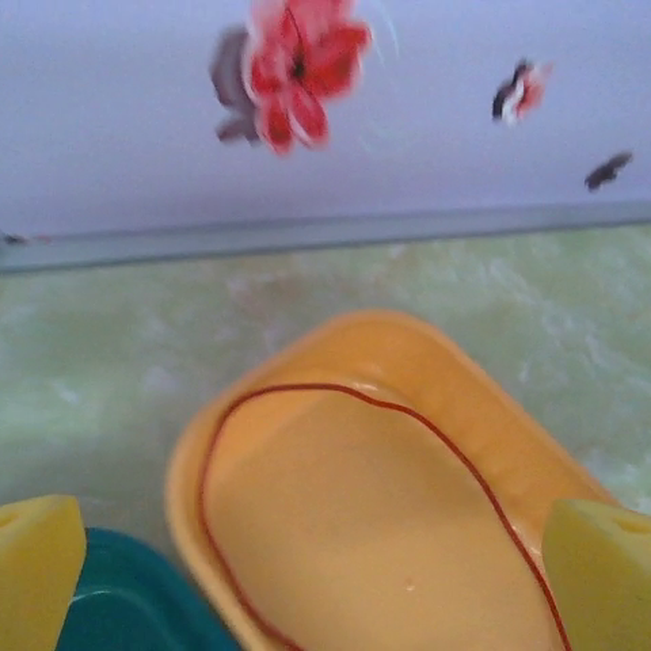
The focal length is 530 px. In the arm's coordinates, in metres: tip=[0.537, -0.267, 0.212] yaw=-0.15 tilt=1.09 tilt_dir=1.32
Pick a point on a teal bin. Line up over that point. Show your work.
Teal bin: pixel (133, 604)
Spot straight below the gripper: (242, 598)
Offset right in the picture ≈ -0.050 m
Offset up in the picture ≈ -0.004 m
Picture right, in the arm's axes = (cos(yaw), sin(yaw)) = (cos(-0.15), sin(-0.15)) = (0.989, -0.149)
Picture up, in the arm's axes = (-sin(yaw), cos(yaw)) = (0.149, 0.989)
Move = offset right × picture right + offset up × picture up = -0.050 × (0.989, -0.149) + (-0.004) × (0.149, 0.989) = (-0.050, 0.003) m
Goal = tip + move = (0.537, -0.267) + (-0.050, 0.003) = (0.487, -0.264) m
Distance to move = √((-0.050)² + 0.003²) = 0.050 m
Lined up to begin with (within 0.02 m)? 0.050 ≥ 0.02, so no
